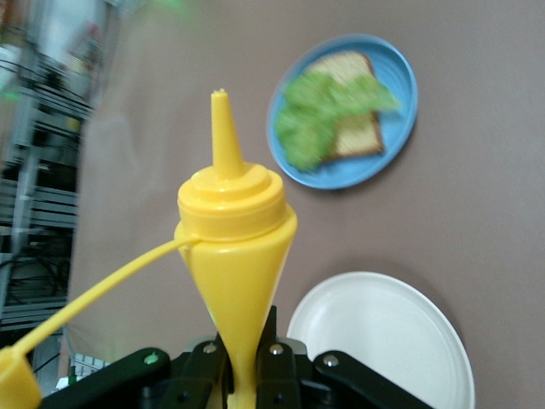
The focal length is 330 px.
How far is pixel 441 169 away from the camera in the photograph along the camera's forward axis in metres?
0.35

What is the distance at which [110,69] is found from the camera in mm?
753

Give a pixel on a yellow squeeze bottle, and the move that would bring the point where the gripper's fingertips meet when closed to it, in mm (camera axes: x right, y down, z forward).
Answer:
(234, 256), offset (-2, -44, -59)

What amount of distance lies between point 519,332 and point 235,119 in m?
0.44

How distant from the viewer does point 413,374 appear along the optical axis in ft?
1.11

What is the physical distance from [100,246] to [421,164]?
63.9 centimetres

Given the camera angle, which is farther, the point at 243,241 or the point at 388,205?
the point at 388,205

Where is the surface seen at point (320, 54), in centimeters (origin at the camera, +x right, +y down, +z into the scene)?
(5.8, -19.2, 41.5)

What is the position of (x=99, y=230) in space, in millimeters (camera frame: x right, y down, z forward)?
(-375, 53, 701)

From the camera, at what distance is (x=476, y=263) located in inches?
12.72

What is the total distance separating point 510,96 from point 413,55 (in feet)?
0.37

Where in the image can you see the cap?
[13, 379]

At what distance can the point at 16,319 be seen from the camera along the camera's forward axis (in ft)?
3.82

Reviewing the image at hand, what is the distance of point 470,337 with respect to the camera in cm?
31.8

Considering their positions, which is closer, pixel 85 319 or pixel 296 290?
pixel 296 290

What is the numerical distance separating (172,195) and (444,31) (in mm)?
465

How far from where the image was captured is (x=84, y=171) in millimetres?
764

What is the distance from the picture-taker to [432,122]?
36.1 cm

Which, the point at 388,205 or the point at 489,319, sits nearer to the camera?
the point at 489,319
